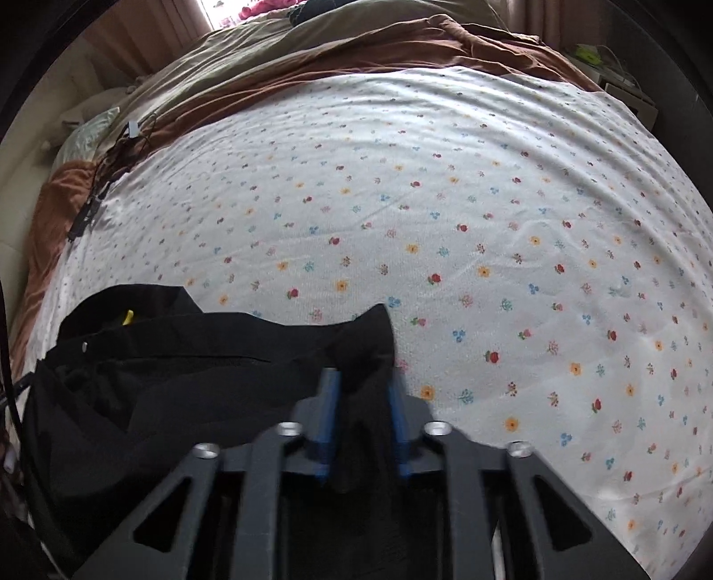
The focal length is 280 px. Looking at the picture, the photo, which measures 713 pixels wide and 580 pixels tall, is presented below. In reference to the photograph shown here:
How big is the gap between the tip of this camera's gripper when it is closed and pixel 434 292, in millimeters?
61

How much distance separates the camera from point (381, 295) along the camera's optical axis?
0.491 feet

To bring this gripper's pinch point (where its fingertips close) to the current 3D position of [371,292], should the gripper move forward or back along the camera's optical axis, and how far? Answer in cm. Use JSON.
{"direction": "forward", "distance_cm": 2.3}

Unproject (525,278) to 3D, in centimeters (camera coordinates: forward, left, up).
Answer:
(13.8, -9.5, 1.6)

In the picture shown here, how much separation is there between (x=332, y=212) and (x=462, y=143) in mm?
138

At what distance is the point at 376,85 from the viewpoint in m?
0.278

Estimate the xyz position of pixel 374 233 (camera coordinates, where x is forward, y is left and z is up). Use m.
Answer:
(0.171, -0.009, 0.047)

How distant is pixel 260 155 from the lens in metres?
0.251

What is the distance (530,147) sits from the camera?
0.185 m

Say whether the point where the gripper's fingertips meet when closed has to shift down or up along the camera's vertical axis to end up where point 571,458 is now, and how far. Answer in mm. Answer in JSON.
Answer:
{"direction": "down", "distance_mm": 38}

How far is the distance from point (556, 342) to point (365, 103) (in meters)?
0.319

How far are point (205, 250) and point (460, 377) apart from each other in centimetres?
20.8

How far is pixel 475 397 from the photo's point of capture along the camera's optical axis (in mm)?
116

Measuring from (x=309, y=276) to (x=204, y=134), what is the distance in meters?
0.381

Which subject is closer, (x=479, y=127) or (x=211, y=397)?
(x=211, y=397)

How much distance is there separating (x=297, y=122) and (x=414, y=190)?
0.662ft

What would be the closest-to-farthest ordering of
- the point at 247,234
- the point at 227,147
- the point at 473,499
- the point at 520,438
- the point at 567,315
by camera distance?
the point at 473,499 → the point at 520,438 → the point at 567,315 → the point at 247,234 → the point at 227,147

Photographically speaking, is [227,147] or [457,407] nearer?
[457,407]

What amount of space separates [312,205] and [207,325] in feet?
0.380

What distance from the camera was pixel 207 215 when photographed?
22.1 cm

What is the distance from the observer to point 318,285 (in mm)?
161

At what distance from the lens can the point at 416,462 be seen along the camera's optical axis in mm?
67

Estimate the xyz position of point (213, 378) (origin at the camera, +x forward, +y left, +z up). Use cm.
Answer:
(12.1, 7.4, -3.6)

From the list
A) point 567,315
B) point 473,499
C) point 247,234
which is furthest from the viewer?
point 247,234

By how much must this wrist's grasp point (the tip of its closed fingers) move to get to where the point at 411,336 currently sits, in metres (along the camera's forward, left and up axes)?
(0.007, -0.024, 0.022)

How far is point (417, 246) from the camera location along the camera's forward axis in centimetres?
16.1
